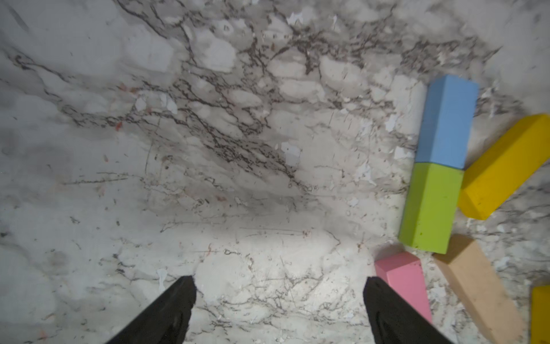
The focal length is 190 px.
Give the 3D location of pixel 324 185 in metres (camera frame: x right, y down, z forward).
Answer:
(0.036, 0.007, 0.147)

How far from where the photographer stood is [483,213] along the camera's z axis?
14.7cm

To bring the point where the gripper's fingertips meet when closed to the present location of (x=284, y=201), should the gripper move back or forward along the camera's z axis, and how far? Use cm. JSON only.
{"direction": "forward", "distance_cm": 4.9}

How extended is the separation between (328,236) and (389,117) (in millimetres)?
100

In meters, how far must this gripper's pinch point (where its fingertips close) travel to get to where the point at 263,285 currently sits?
0.059

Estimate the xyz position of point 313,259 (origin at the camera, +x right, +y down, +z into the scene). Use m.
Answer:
(0.028, 0.061, 0.149)

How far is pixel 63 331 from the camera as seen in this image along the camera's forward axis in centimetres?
13.1

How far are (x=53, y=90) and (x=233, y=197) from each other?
0.429 ft

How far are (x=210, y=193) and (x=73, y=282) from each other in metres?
0.107

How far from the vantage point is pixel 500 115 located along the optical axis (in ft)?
0.533

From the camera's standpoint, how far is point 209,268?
0.461 feet

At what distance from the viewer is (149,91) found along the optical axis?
130 millimetres

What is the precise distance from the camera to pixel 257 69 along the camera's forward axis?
0.138 m

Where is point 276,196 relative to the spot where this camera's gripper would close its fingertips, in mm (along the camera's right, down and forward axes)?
(-1, -36, 48)

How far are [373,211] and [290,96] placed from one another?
0.106m

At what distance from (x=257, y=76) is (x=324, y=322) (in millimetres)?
183

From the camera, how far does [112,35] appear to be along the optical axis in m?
0.126

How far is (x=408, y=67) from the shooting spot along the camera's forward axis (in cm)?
15.1

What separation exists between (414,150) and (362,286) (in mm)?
110

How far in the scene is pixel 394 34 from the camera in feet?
0.486

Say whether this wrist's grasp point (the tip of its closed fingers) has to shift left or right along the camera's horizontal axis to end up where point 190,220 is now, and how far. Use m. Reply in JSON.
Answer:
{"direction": "left", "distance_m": 0.062}

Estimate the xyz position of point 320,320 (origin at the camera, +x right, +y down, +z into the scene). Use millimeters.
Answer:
(34, 107, 152)
